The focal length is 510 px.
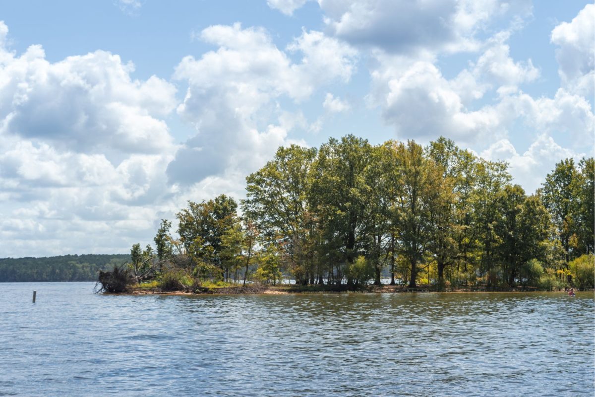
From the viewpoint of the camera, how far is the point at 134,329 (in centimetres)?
3866

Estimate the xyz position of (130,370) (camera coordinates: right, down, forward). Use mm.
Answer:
(-8047, 8262, 24312)

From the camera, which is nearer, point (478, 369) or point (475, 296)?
point (478, 369)

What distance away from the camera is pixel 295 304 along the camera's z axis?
198 feet

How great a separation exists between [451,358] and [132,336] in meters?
21.6

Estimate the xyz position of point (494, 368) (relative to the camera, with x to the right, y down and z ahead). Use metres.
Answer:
(9.22, 7.96, 23.70)

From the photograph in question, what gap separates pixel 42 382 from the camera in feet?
72.1

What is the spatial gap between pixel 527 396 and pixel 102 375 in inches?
713

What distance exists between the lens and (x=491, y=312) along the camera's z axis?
48.3 meters

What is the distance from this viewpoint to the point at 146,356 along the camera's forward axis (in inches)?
1103

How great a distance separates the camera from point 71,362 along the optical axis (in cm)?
2653

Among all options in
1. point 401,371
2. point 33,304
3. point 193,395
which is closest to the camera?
point 193,395

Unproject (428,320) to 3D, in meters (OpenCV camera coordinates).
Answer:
(10.92, 10.17, 42.25)

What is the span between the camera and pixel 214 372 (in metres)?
23.6

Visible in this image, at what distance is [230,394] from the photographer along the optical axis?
19.6 metres

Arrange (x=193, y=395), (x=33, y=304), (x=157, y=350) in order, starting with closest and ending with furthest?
1. (x=193, y=395)
2. (x=157, y=350)
3. (x=33, y=304)

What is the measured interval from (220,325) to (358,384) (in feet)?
70.9

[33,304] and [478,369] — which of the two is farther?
[33,304]

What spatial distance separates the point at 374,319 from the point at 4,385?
94.8 feet

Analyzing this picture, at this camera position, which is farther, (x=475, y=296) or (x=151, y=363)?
(x=475, y=296)

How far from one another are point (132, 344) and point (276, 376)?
45.2 feet

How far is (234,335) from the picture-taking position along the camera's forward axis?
3531 cm

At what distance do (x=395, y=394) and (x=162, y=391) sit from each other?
9.21 metres
